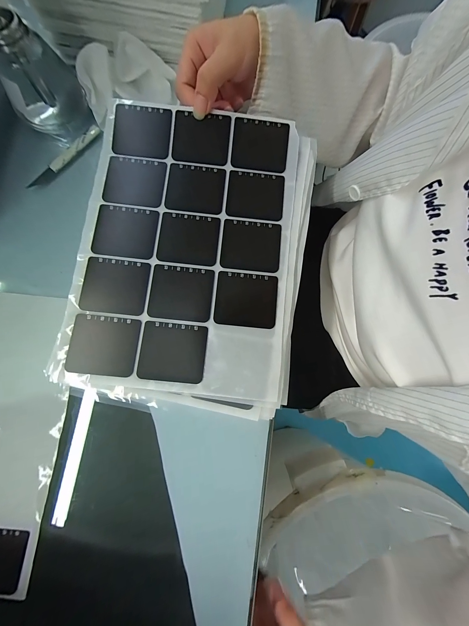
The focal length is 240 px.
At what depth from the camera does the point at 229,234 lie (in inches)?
9.02

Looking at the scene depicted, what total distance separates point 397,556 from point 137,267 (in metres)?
0.458

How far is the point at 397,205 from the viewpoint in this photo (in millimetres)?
222

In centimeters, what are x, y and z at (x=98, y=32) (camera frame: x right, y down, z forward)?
(-15.7, -32.4, 27.6)

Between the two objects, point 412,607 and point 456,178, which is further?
point 412,607

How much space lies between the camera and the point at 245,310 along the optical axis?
217 millimetres

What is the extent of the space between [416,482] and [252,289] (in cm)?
49.4

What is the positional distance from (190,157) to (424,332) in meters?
0.265

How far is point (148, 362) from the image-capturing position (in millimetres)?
205

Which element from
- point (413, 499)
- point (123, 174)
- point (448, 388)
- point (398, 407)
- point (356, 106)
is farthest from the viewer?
point (413, 499)

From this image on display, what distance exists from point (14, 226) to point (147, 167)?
20.2 cm

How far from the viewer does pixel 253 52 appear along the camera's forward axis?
0.217 m

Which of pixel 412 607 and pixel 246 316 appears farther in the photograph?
pixel 412 607

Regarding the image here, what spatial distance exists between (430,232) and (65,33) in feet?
1.503

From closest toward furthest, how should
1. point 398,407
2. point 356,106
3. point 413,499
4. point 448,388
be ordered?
point 448,388, point 398,407, point 356,106, point 413,499

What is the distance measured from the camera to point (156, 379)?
202 mm

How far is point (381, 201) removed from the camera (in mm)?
238

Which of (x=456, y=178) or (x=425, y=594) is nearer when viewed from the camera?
(x=456, y=178)

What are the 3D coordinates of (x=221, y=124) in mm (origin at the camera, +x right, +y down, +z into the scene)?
(-13, -187, 238)

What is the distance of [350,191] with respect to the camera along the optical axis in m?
0.271

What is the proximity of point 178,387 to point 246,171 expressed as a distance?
0.708 ft

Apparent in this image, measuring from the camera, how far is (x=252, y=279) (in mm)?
222

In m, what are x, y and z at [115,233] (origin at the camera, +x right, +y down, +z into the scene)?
(-0.111, -0.074, 0.224)
